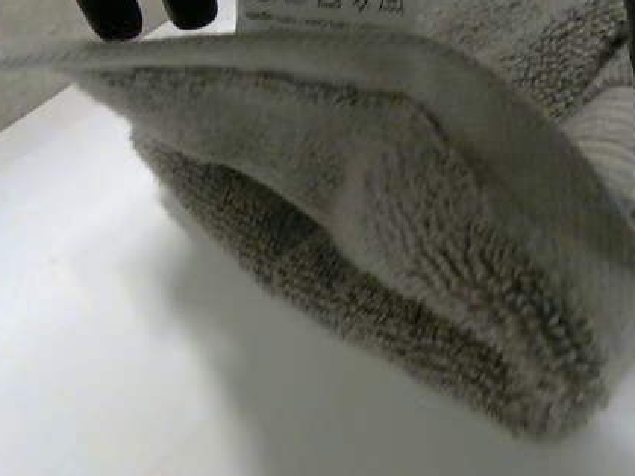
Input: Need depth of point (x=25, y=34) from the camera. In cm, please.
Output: Close to 59.4 cm.
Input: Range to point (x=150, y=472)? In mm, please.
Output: I'd say 187 mm.
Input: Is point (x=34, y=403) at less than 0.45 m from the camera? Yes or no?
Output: Yes.
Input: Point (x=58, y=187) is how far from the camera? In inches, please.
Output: Roughly 14.5 in from the viewpoint.
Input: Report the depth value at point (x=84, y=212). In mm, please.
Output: It's roughly 319 mm from the lens.
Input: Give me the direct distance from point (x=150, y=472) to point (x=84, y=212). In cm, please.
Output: That's roughly 17.1 cm.
